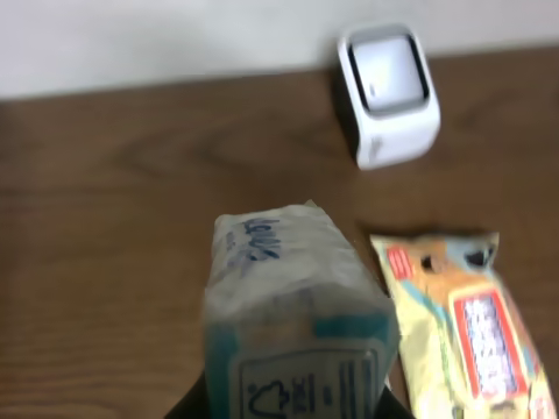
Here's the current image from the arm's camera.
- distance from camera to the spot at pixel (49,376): 32.8 cm
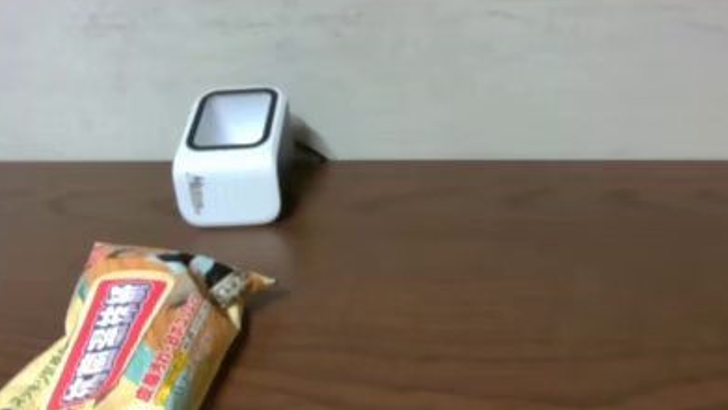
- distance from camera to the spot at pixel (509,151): 60.0 cm
